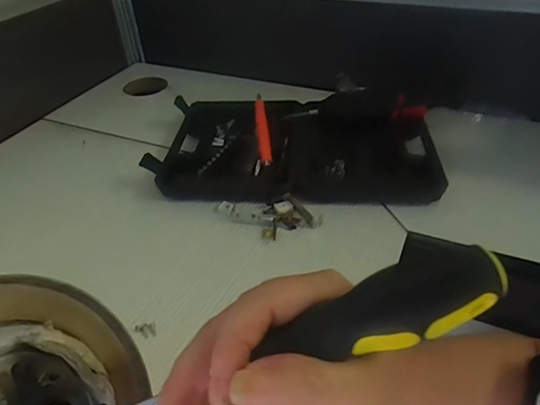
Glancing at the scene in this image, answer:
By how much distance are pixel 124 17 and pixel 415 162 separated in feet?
2.050

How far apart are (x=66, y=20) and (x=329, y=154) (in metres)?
0.577

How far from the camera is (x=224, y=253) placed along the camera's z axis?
0.443 metres

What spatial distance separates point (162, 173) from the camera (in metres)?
0.528

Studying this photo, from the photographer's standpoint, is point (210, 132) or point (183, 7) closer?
point (210, 132)

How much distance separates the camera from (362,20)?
606 mm

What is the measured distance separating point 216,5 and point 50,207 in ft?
1.500

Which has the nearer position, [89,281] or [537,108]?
[89,281]

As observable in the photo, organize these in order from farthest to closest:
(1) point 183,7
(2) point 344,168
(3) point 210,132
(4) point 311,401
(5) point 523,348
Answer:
(1) point 183,7
(3) point 210,132
(2) point 344,168
(5) point 523,348
(4) point 311,401

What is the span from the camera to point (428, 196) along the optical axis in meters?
0.487

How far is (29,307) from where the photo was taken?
23.4cm

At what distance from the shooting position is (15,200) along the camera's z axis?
0.548 meters

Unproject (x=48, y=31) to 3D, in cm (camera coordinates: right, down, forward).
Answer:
(-40.5, -31.4, 79.0)

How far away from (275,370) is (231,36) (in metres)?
0.742

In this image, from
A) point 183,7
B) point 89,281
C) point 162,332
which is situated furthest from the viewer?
point 183,7

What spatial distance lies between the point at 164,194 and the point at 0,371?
1.082 ft

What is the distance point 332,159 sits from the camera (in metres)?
0.559

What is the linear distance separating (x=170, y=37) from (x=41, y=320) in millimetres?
728

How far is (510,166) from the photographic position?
54.6cm

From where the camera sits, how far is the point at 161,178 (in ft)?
1.725

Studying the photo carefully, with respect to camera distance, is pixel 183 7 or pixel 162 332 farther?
pixel 183 7

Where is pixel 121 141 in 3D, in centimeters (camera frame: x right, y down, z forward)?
(-22.1, -9.0, 64.4)

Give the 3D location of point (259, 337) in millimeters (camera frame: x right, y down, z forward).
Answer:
(-4, 51, 162)
